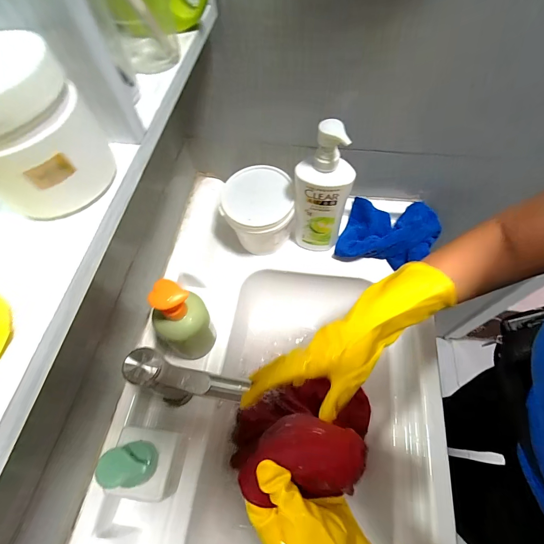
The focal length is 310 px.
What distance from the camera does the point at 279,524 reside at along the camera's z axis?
246mm

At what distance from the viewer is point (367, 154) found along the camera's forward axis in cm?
53.8

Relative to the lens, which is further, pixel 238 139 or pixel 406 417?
pixel 238 139

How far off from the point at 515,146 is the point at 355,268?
1.017 ft

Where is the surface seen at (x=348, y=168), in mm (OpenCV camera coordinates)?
(114, -153, 457)

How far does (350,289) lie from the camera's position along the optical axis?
0.60 m

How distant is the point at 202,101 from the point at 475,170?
472mm

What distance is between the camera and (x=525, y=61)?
0.37 metres

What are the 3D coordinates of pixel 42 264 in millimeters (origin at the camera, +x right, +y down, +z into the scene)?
(-152, -5, 205)

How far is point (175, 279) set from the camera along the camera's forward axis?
0.54 metres

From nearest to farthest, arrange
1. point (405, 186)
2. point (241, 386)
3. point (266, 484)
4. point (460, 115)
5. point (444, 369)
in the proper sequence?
1. point (266, 484)
2. point (241, 386)
3. point (460, 115)
4. point (405, 186)
5. point (444, 369)

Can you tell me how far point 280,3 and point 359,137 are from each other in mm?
218

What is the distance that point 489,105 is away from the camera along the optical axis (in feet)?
1.39

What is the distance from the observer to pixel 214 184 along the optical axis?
62.8 centimetres

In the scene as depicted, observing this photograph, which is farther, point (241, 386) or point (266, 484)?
point (241, 386)

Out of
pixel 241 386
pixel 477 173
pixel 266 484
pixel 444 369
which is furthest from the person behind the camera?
pixel 444 369

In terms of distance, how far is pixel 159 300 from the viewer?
35.8 centimetres

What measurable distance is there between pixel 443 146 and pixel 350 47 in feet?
0.70

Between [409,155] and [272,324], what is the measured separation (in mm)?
397

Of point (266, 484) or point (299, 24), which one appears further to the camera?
point (299, 24)

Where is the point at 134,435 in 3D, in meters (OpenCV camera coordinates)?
(-0.176, 0.210, 0.397)

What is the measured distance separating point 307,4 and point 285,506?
519 mm

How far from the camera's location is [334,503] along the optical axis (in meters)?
0.28
